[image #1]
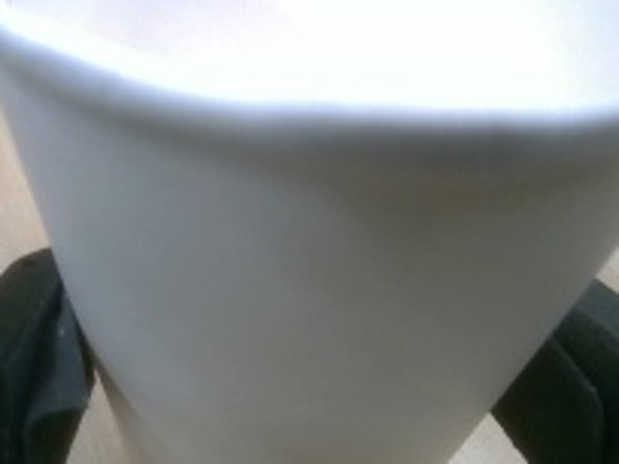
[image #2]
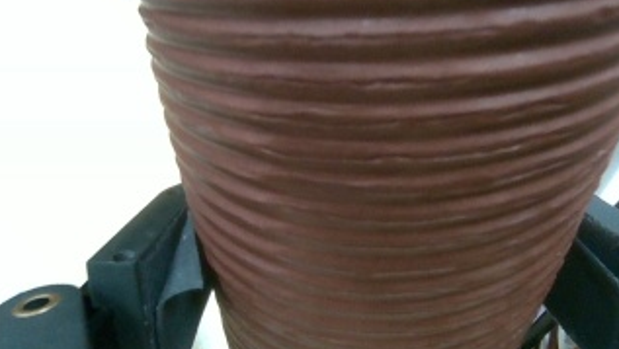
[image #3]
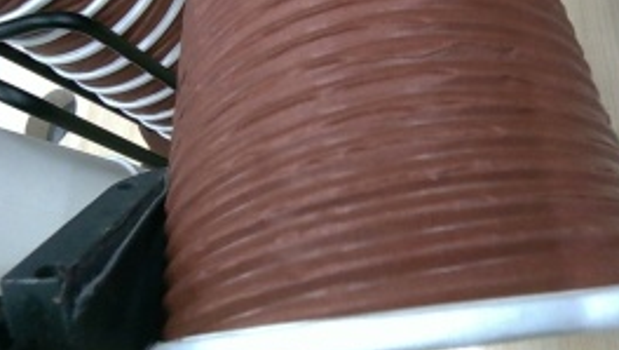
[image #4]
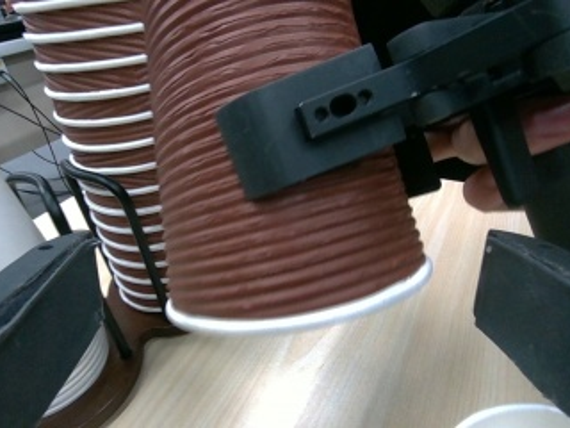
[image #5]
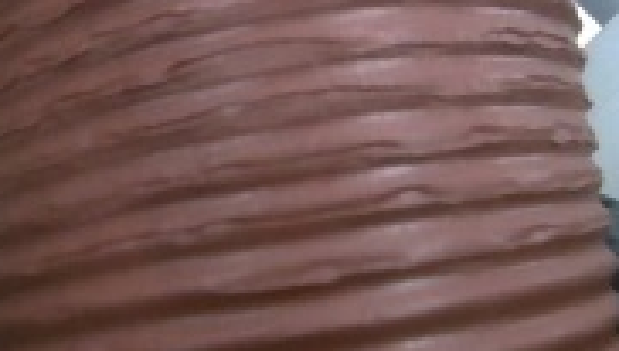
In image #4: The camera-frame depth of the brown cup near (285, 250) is 8.6 cm.
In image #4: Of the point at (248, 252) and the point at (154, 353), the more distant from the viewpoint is the point at (154, 353).
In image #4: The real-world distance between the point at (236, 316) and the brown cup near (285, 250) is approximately 2.0 cm.
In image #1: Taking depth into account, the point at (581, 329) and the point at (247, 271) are 4.4 cm apart.
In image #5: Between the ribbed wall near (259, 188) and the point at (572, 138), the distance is 3.0 cm.
